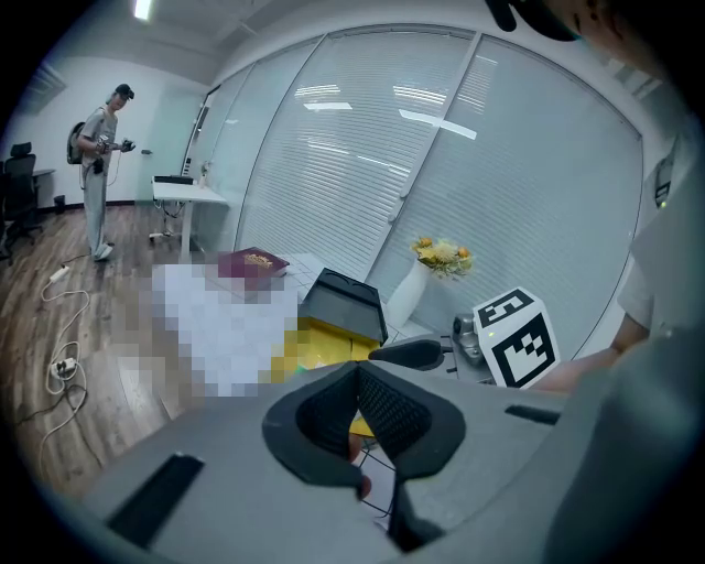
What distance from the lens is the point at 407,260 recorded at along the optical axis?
66.6cm

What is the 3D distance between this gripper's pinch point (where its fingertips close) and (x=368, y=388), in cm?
2.4

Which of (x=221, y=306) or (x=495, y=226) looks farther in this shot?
(x=495, y=226)

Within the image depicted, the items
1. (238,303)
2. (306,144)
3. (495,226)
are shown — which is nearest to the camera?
(238,303)

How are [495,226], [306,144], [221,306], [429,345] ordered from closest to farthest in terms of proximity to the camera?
[429,345]
[221,306]
[495,226]
[306,144]

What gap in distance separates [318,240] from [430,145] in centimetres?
66.4

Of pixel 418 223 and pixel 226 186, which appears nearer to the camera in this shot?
pixel 418 223

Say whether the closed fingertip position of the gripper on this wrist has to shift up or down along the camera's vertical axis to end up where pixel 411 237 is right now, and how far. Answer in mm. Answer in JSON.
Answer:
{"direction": "up", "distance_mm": 230}

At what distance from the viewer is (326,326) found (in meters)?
0.361

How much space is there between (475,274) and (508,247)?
17.0cm

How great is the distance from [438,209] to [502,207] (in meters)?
0.253

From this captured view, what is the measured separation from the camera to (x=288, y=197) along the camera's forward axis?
872mm

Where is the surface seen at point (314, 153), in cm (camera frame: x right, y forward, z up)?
(-21.3, 75.3, 68.5)

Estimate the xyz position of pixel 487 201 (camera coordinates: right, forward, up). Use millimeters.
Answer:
(503, 493, 302)

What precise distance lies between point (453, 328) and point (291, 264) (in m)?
0.613

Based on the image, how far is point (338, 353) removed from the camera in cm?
35.2

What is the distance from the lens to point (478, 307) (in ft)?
0.549

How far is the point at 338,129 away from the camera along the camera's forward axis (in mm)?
672

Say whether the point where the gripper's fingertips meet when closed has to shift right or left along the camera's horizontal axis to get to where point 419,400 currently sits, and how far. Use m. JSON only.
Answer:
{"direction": "right", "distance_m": 0.018}

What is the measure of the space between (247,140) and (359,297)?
153.8 cm

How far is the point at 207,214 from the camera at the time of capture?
137.1 cm

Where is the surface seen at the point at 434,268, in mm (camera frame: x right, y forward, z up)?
(242, 472, 38)

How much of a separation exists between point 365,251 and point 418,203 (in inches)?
11.86

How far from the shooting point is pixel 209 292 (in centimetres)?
32.5

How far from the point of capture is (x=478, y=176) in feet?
1.596

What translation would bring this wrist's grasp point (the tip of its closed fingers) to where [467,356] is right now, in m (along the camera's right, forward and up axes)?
(0.097, 0.019, -0.017)

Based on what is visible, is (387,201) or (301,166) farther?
(301,166)
